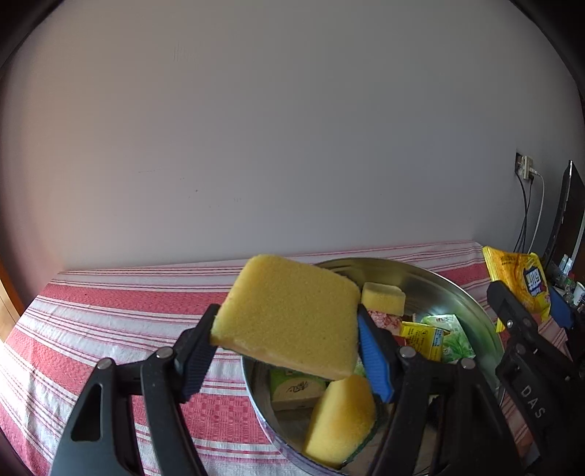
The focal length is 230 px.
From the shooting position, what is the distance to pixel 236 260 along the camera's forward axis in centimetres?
41.7

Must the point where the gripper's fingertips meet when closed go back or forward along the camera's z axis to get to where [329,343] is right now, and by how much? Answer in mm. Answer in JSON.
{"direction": "back", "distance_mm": 42}

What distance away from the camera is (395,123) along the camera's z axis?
32.9 cm

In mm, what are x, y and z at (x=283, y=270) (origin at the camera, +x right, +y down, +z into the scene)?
(-2, 10, 112)

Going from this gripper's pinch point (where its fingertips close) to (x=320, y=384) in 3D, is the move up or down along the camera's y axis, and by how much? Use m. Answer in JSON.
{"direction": "down", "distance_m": 0.079}

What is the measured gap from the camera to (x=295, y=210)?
0.40 meters

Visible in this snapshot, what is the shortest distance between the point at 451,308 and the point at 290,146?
34.1cm

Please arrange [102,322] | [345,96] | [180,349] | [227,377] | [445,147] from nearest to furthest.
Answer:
[180,349] → [227,377] → [102,322] → [345,96] → [445,147]

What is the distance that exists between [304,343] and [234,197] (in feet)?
1.08

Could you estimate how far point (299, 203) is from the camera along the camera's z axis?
39.0 cm

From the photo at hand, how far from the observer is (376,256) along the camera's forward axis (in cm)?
41.5

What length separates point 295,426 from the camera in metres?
0.15

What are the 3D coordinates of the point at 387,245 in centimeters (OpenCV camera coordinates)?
(21.9, -0.8, 45.3)

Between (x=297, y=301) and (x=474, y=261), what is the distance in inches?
19.57

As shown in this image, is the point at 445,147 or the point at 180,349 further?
the point at 445,147

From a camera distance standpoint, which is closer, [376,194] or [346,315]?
[346,315]

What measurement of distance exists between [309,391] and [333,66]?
44.1 cm

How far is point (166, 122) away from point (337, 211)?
1.141 ft

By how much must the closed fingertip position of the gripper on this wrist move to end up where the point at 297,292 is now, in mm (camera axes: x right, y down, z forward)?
(5, -15, -26)

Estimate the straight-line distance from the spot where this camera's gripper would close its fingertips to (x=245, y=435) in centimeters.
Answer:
13.5

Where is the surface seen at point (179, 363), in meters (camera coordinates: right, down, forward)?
(-0.038, 0.040, 0.066)

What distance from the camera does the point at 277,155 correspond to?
34.7 centimetres

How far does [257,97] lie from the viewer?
29.5 cm

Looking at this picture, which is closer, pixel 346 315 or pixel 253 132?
pixel 346 315

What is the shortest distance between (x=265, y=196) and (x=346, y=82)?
24.9cm

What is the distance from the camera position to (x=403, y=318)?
252mm

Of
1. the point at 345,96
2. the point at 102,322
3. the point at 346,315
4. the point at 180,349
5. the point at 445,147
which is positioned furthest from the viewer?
the point at 445,147
